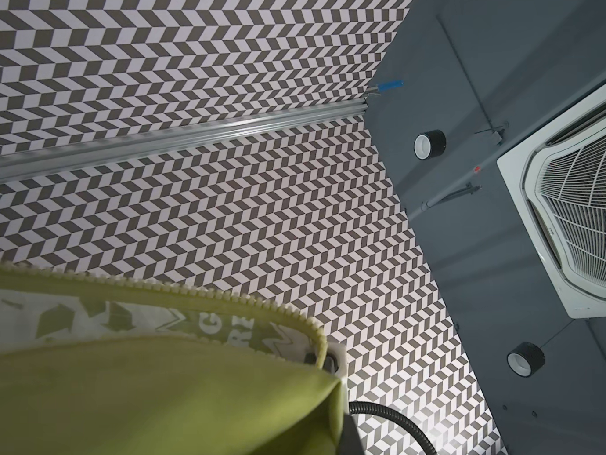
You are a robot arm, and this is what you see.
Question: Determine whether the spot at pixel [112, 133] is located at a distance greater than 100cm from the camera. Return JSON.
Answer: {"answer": false}

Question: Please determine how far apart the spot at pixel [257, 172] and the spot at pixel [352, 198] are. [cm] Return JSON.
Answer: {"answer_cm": 25.4}

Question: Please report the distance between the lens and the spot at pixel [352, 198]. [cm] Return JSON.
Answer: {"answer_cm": 79.3}

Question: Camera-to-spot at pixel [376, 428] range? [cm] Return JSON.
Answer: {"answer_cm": 59.0}

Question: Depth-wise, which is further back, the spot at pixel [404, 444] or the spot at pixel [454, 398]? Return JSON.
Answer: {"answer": "spot at pixel [454, 398]"}

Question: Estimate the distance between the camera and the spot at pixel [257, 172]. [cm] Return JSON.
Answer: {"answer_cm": 74.6}

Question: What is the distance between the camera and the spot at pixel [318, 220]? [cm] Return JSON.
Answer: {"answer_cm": 75.0}

